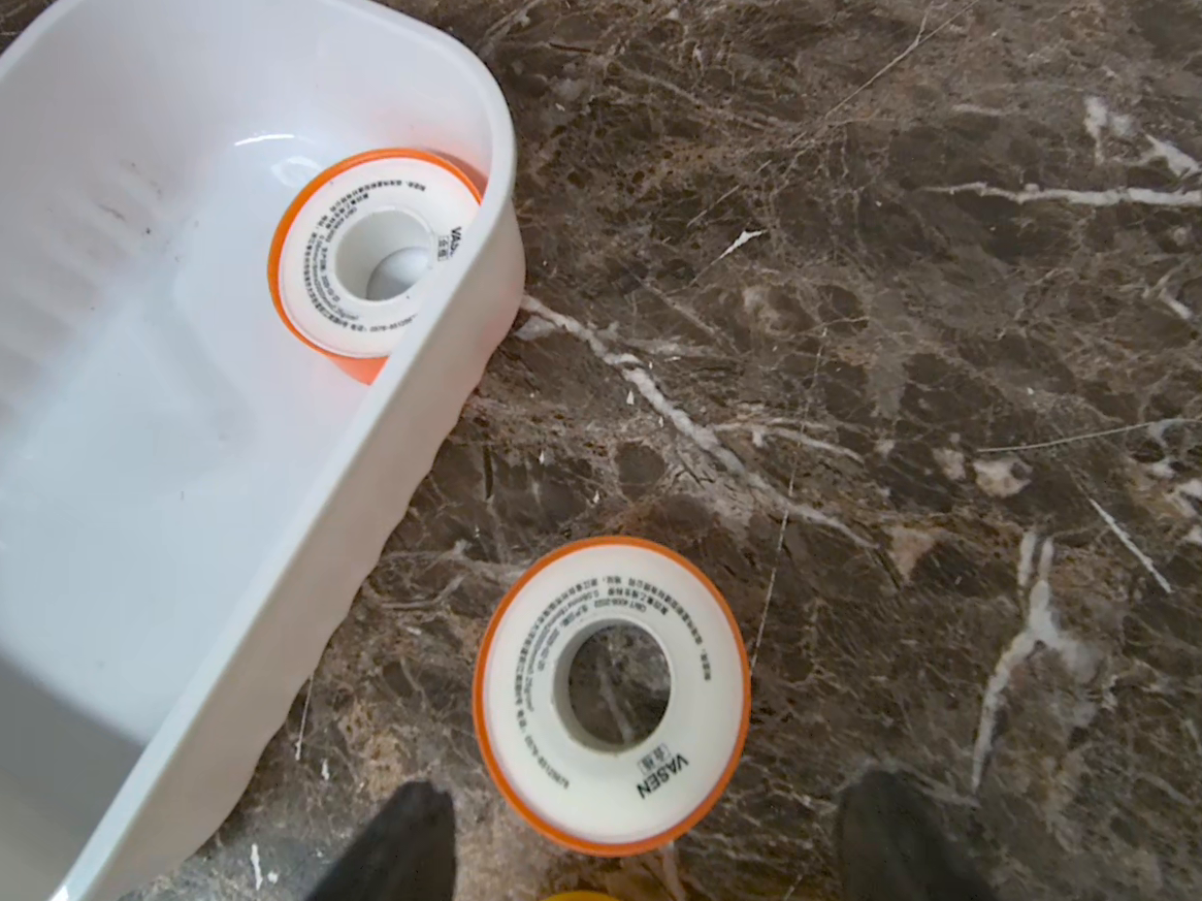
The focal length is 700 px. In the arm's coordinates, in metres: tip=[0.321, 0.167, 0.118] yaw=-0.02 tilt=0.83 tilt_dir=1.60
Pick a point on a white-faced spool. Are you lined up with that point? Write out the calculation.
White-faced spool: pixel (614, 697)
Spot straight below the gripper: (666, 764)
Error right in the picture ≈ -0.015 m
Error up in the picture ≈ 0.015 m
Picture right, in the arm's axes = (cos(yaw), sin(yaw)) = (cos(-0.02), sin(-0.02)) = (1.000, -0.020)
Picture up, in the arm's axes = (-sin(yaw), cos(yaw)) = (0.020, 1.000)
Move = error right × picture right + error up × picture up = -0.015 × (1.000, -0.020) + 0.015 × (0.020, 1.000) = (-0.015, 0.015) m
Target = tip + move = (0.321, 0.167) + (-0.015, 0.015) = (0.306, 0.182) m
Distance to move = √((-0.015)² + 0.015²) = 0.021 m
Lined up (within 0.02 m)? 0.021 ≥ 0.02, so no
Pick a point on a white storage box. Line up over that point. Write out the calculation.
White storage box: pixel (10, 403)
Spot straight below the gripper: (666, 764)
Error right in the picture ≈ -0.220 m
Error up in the picture ≈ 0.098 m
Picture right, in the arm's axes = (cos(yaw), sin(yaw)) = (cos(-0.02), sin(-0.02)) = (1.000, -0.020)
Picture up, in the arm's axes = (-sin(yaw), cos(yaw)) = (0.020, 1.000)
Move = error right × picture right + error up × picture up = -0.220 × (1.000, -0.020) + 0.098 × (0.020, 1.000) = (-0.218, 0.102) m
Target = tip + move = (0.321, 0.167) + (-0.218, 0.102) = (0.103, 0.269) m
Distance to move = √((-0.218)² + 0.102²) = 0.241 m
Lined up before the move (within 0.02 m)? 0.241 ≥ 0.02, so no
